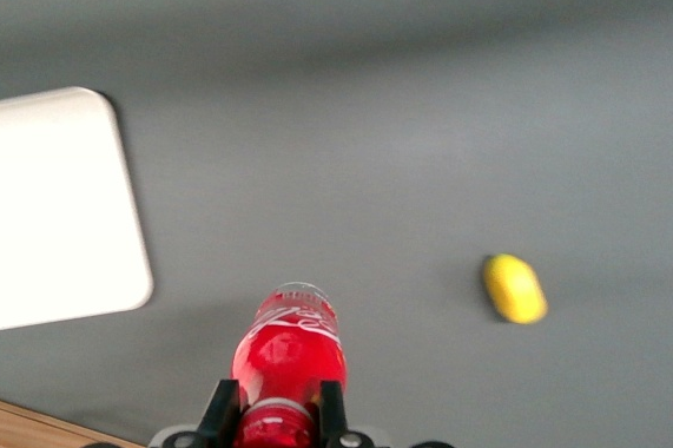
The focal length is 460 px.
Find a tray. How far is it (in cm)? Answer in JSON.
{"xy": [25, 216], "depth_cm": 54.6}
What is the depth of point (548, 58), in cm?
51.9
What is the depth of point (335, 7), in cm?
51.0
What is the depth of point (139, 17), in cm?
51.1
